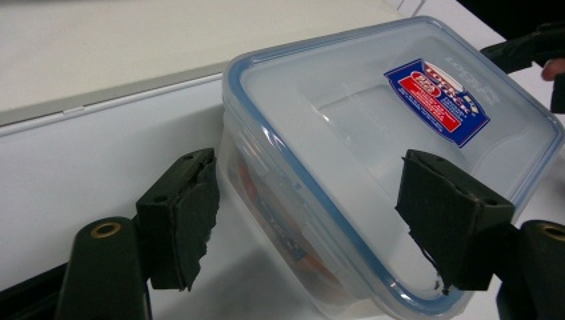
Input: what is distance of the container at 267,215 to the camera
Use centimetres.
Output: Somewhere near 14.8 centimeters.
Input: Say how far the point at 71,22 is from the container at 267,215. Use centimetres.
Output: roughly 16.8 centimeters
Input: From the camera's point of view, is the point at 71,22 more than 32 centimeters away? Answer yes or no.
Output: No.
